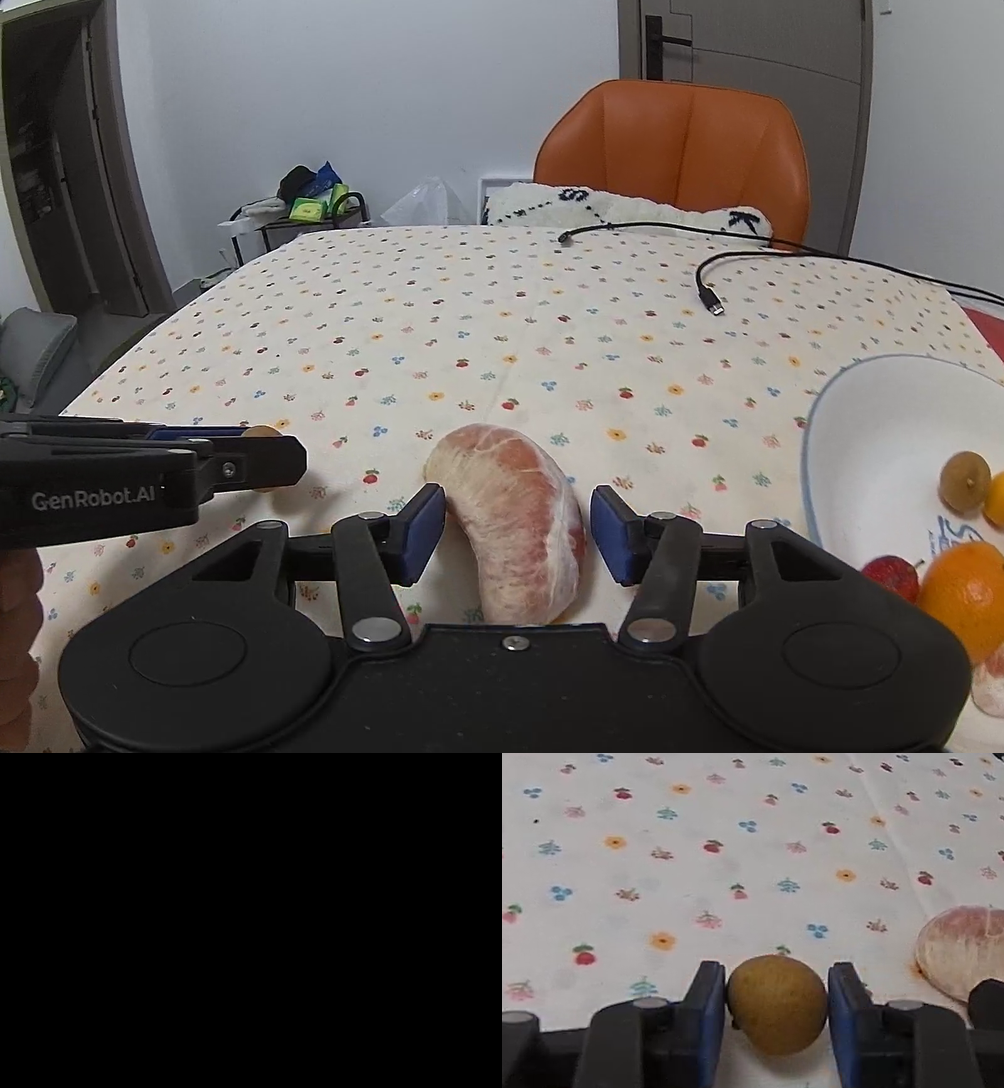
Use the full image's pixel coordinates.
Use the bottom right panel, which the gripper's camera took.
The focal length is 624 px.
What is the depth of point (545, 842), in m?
0.22
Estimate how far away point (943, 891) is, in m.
0.25
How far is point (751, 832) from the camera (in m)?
0.25
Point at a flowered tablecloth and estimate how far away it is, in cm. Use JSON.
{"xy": [537, 815], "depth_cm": 22.6}
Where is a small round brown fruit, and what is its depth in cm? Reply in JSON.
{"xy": [777, 1001], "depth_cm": 14.6}
